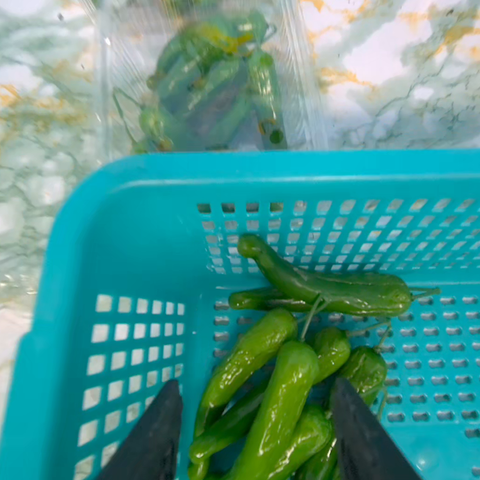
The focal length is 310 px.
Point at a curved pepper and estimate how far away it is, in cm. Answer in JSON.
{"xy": [291, 381], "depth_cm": 13.1}
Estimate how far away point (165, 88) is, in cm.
20.3
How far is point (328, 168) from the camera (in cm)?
12.1
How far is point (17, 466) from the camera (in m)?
0.092
